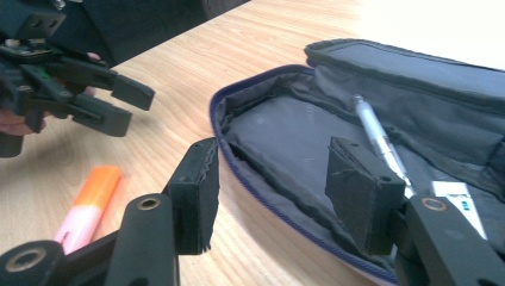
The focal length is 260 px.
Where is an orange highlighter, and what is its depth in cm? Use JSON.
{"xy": [76, 231], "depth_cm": 18.6}
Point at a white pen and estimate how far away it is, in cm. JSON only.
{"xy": [382, 147], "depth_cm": 18.1}
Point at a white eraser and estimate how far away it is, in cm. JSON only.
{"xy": [453, 190], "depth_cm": 15.4}
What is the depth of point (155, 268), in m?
0.05
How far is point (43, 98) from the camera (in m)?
0.18
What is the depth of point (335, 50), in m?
0.27
